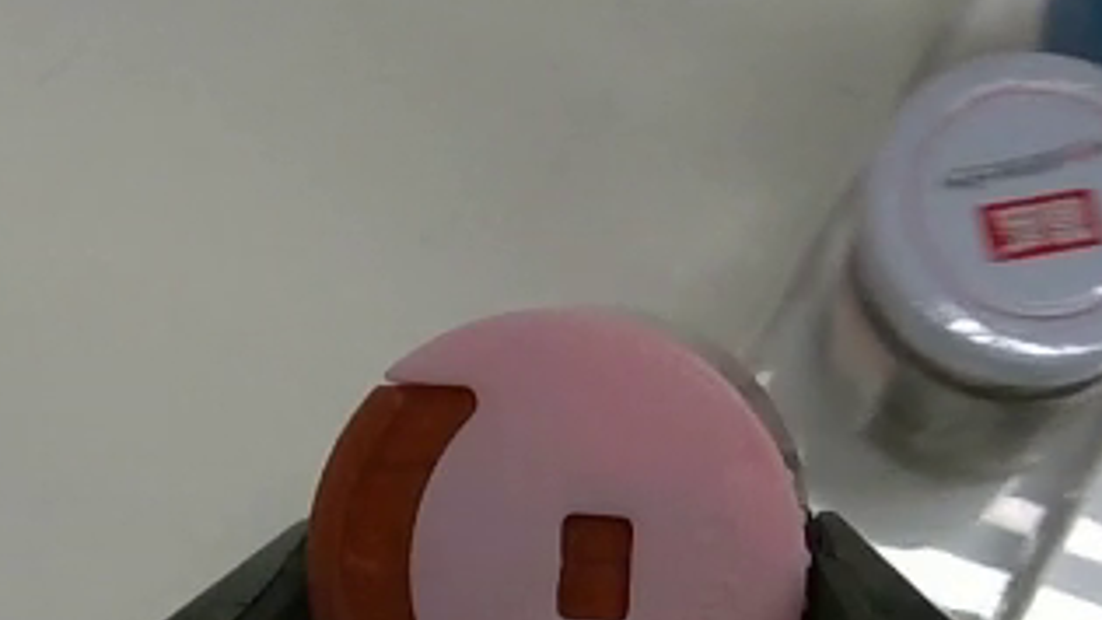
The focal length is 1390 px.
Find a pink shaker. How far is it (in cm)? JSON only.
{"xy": [557, 558], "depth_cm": 12.5}
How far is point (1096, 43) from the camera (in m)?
0.287
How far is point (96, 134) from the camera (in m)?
0.369
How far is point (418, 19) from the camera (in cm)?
37.4
